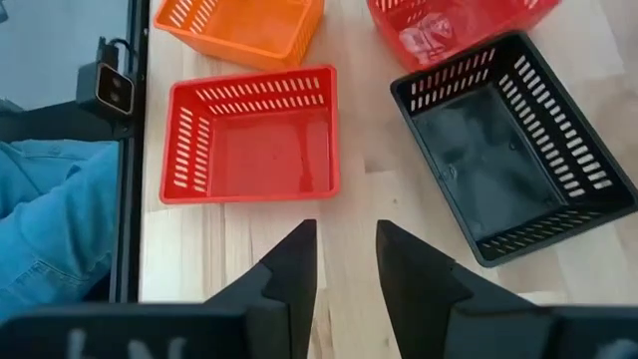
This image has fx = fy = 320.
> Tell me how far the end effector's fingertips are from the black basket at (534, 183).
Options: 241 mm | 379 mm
241 mm
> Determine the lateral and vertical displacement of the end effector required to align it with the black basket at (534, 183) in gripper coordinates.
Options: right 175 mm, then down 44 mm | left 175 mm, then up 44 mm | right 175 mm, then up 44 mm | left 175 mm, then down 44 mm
right 175 mm, then down 44 mm
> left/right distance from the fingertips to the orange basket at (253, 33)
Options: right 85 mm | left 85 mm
left 85 mm
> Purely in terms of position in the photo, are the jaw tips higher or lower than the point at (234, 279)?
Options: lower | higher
higher
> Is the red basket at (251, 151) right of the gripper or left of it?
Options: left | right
left
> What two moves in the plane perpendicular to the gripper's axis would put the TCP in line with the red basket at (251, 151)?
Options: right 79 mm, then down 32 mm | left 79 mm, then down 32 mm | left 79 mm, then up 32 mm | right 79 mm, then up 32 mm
left 79 mm, then down 32 mm
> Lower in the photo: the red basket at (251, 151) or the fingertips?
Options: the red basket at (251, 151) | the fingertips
the fingertips
